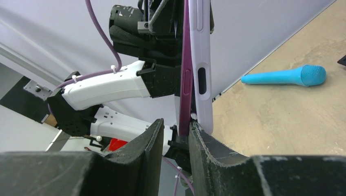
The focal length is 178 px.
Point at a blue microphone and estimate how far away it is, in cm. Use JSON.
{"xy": [285, 76], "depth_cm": 43.4}
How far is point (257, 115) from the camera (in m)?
0.483
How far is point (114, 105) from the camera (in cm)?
77.9
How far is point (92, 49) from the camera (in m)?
0.690
